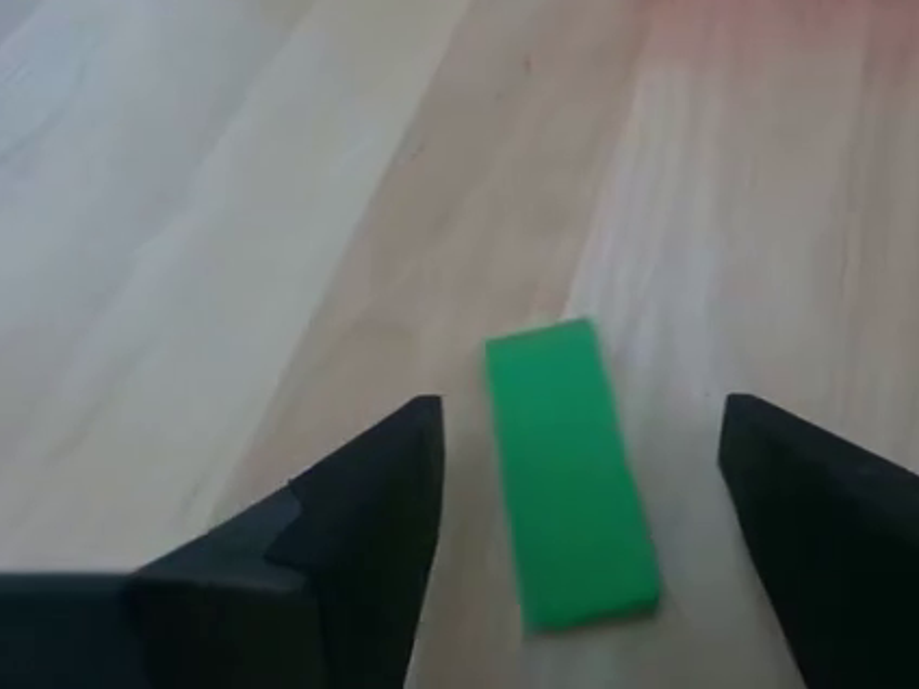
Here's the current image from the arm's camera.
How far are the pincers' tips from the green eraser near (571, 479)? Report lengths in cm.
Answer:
1.0
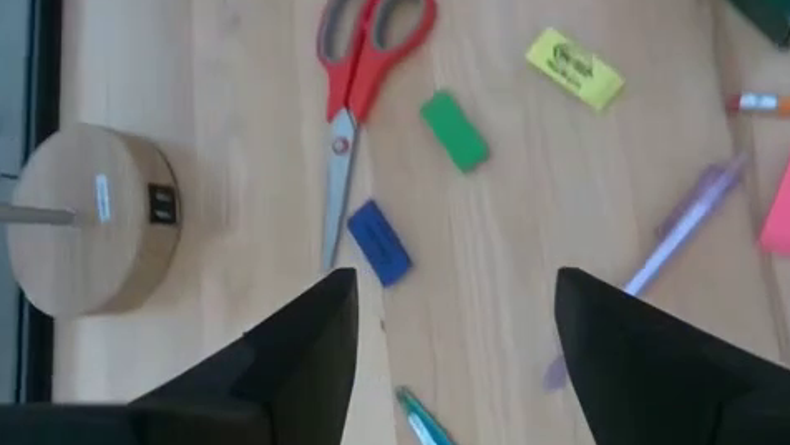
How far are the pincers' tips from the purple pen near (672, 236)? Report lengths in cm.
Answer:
17.1
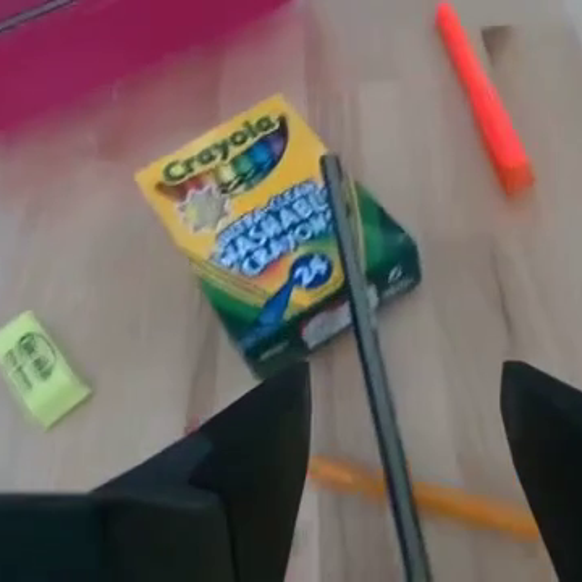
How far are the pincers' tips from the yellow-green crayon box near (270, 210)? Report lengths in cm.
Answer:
11.2
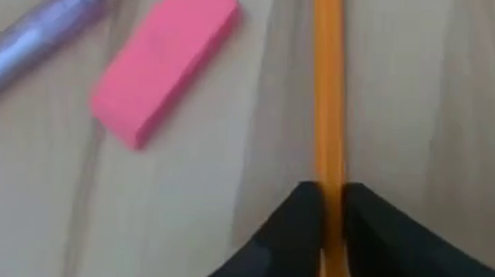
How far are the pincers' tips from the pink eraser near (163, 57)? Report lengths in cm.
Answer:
5.8
